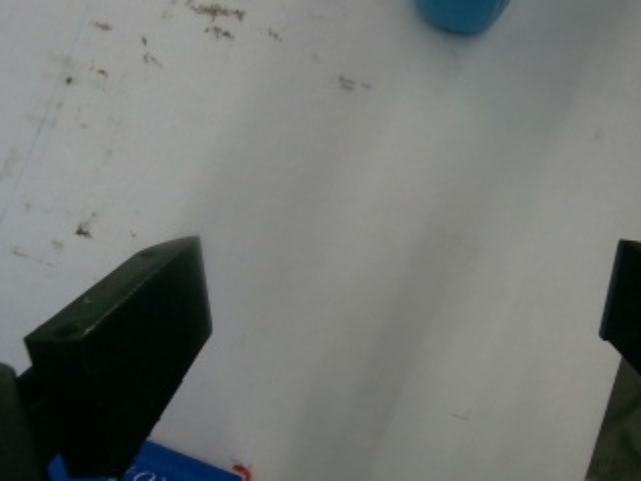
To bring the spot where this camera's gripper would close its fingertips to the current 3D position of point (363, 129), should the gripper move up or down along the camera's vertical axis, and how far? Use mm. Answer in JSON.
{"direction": "up", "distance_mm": 59}

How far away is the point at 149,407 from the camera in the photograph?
0.253ft

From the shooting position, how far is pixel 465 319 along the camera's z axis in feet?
0.632

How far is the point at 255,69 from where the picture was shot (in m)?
0.214

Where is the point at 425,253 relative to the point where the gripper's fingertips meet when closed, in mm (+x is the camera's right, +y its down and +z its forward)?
(28, 0, 86)

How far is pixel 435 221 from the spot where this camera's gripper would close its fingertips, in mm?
94

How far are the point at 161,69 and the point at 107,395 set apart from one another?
191 millimetres

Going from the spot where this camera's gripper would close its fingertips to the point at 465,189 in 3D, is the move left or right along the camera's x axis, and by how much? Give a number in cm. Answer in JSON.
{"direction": "right", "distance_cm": 4.7}

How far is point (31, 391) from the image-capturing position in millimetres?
64

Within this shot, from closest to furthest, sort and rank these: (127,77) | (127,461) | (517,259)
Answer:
(127,461) < (517,259) < (127,77)

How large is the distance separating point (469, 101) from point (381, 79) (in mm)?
44

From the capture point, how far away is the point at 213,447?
19.8 cm

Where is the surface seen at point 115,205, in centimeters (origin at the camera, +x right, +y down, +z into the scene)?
(-9.7, -1.7, 21.4)

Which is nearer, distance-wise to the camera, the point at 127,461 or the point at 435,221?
the point at 127,461

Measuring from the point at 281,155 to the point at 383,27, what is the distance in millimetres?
81

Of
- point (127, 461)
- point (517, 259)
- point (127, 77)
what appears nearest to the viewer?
point (127, 461)

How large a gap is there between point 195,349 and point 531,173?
6.77 inches

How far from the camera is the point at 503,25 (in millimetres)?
204

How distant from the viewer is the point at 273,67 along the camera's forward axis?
0.213m

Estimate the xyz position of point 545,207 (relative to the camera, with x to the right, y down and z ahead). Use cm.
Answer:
(10.5, -1.5, 19.4)

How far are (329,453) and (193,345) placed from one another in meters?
0.130

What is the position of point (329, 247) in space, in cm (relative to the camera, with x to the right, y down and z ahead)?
(0.5, 0.3, 20.2)

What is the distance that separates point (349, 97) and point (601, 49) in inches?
4.94

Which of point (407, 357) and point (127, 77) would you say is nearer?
point (407, 357)

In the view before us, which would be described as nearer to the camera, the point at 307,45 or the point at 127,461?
the point at 127,461

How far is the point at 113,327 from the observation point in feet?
0.224

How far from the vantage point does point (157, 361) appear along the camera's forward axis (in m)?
0.079
